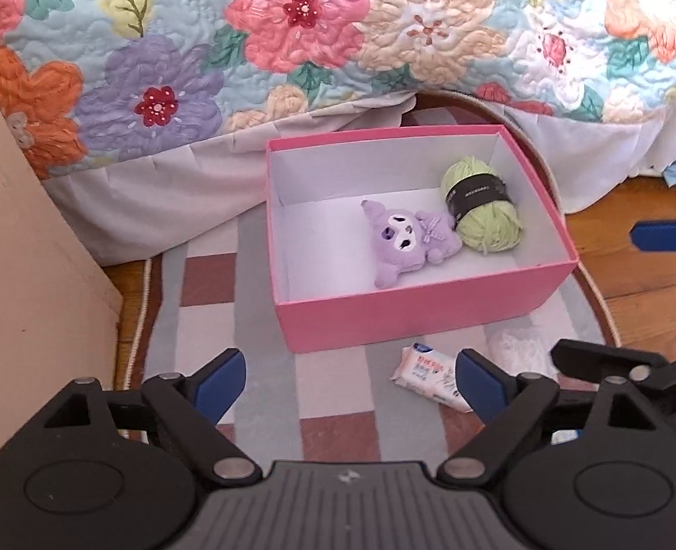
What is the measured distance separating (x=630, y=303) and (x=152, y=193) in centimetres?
62.2

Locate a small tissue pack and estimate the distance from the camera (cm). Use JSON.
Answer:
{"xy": [427, 373], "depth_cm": 35.7}

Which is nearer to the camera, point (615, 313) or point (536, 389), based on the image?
point (536, 389)

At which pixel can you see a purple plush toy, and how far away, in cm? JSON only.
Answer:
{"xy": [409, 246], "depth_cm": 41.8}

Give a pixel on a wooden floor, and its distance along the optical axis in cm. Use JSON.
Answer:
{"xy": [658, 296], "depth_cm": 42.6}

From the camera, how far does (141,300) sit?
1.404ft

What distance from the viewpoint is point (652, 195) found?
0.538 meters

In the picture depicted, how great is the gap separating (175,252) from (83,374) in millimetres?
201

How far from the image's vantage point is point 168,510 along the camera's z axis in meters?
0.048

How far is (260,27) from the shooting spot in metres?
0.363

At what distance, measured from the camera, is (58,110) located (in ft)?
0.914

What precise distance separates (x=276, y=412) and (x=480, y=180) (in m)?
0.333

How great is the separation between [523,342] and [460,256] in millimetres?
128

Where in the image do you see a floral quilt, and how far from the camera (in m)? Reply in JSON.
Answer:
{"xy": [301, 18], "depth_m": 0.357}

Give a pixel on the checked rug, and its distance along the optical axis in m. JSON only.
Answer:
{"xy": [259, 317], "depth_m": 0.415}

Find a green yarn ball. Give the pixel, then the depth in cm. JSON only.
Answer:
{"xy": [485, 207], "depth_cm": 40.7}

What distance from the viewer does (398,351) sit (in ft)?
1.293

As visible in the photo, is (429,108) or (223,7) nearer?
(223,7)

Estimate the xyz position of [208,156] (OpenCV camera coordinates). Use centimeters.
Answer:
(-14.9, -13.4, 41.6)

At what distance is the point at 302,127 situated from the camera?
45.0cm

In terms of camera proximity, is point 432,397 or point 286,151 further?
point 286,151

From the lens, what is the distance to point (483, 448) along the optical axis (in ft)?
0.208

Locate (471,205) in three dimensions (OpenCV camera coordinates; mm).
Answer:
(149, -77, 414)
